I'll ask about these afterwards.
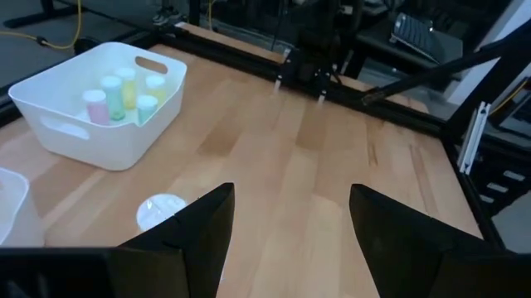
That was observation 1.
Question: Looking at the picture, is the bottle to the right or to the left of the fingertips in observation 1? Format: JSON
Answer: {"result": "left"}

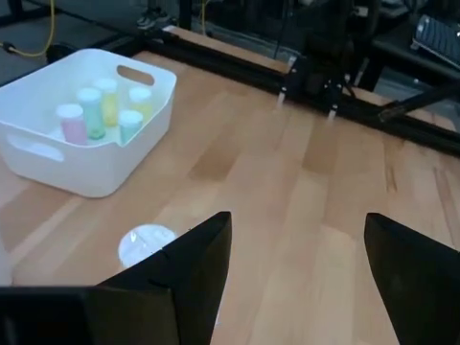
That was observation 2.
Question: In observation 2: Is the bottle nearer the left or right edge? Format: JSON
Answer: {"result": "left"}

